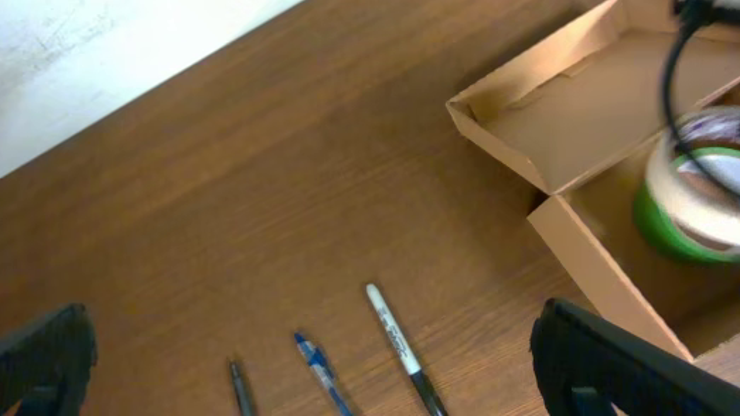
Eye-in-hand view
how much sideways and how much vertical for the gripper to target the marker at 396,338
Answer: 73 millimetres right, then 261 millimetres down
With respect to the gripper, is the box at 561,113 located on the left or on the right?
Answer: right
How far does the green tape roll sit to either side of the jaws?
Answer: 273 millimetres right
